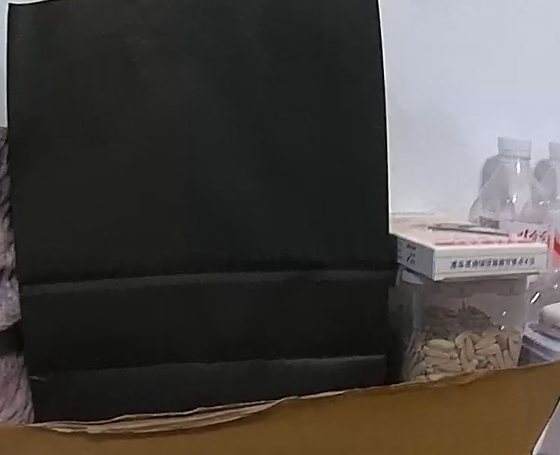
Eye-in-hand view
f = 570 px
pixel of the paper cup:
no paper cup in view
